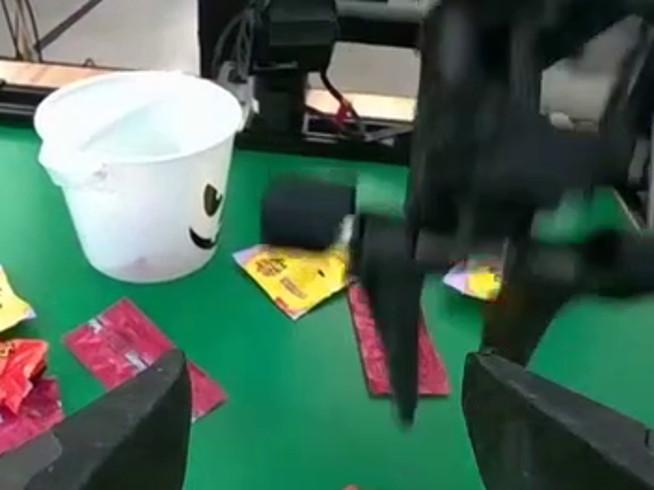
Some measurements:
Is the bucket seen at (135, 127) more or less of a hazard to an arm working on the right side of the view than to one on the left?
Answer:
less
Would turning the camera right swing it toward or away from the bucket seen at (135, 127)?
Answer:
away from
